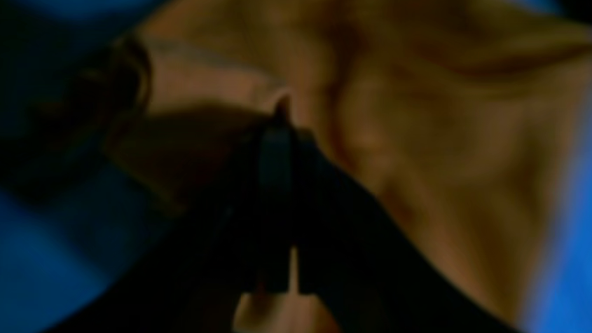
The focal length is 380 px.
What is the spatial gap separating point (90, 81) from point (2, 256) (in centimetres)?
9.3

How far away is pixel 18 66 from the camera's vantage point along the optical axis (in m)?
0.190

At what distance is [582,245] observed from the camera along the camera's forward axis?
32.8 centimetres

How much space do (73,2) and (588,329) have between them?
0.431 meters

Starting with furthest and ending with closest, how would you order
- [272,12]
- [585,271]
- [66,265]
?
[585,271]
[272,12]
[66,265]

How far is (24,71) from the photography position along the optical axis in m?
0.190

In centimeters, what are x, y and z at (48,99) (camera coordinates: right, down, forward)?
(-12.5, -3.4, 19.1)

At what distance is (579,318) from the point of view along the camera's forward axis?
1.003 ft

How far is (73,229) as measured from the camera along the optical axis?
0.589 feet

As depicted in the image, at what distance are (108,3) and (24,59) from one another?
0.182 feet

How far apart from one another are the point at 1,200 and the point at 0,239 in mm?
18

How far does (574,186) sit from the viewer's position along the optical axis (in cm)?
34.1

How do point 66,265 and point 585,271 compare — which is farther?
point 585,271

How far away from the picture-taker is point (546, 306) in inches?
11.55

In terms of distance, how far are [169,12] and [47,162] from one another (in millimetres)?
109

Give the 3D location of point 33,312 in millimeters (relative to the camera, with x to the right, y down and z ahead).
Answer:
(-117, 65, 165)

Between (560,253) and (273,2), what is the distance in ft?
0.970

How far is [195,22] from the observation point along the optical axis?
0.741 feet

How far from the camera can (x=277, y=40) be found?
234mm

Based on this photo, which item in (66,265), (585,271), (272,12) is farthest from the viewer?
(585,271)

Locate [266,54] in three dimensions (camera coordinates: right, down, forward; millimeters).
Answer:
(-18, -66, 229)

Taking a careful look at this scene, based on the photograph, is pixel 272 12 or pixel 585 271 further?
pixel 585 271
